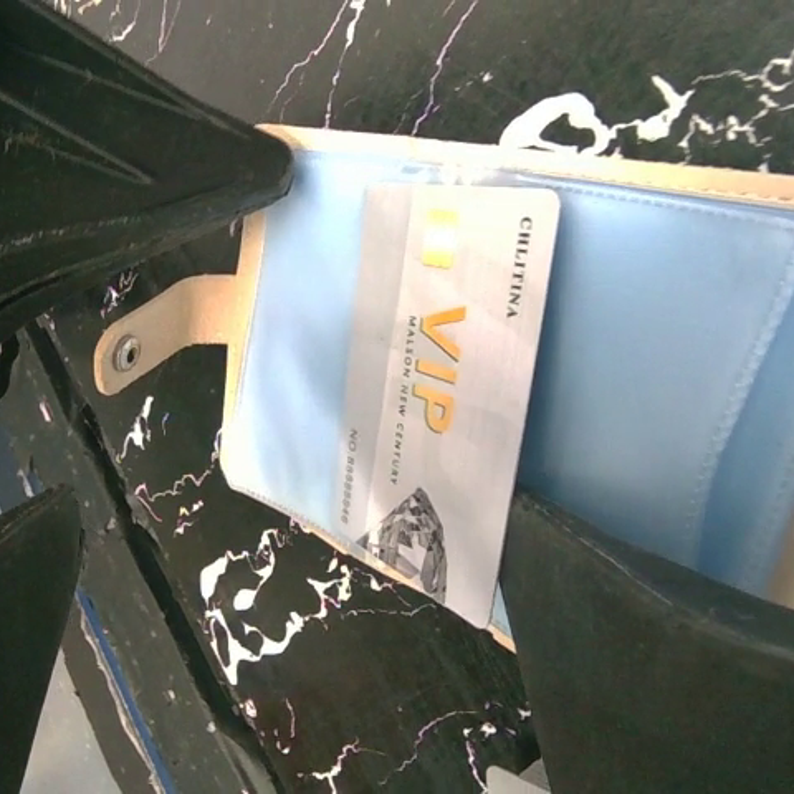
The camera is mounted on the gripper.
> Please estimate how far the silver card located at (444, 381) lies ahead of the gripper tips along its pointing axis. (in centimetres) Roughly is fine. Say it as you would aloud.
two centimetres
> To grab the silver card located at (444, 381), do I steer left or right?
right
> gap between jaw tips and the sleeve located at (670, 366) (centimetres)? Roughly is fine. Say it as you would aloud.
eight centimetres
